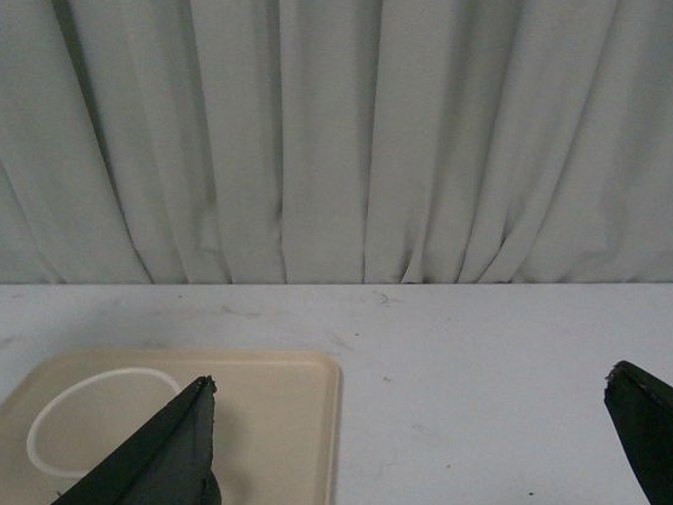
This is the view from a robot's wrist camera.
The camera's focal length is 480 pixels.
From the camera, how far is the surface at (276, 73)? Answer in a sentence.
The depth is 48.3 cm.
what is distance of the plate seen at (281, 435) to the camera
Answer in a sentence.
I'd say 41.7 cm.
What depth does the camera see the surface at (484, 33) at? Answer in a sentence.
I'd say 46.1 cm.
From this vantage point, how far off is the surface at (608, 52)? Tell me briefly.
Depth: 45.2 cm.
Estimate depth: the surface at (396, 269). Tell me briefly.
61.6 cm.
Check whether the distance from the camera to the surface at (53, 112) is below 70 cm. (Y/N)
Y
